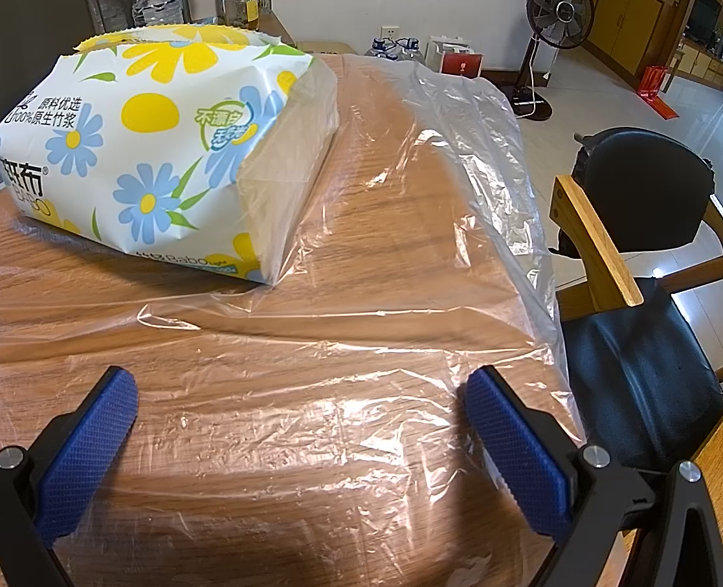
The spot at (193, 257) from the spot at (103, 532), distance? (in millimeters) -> 89 millimeters.
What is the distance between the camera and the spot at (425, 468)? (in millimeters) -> 104 millimeters.
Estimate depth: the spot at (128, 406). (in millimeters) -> 95 millimeters.
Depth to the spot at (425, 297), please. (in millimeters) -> 132 millimeters.
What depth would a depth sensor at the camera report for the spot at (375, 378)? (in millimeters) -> 116 millimeters.
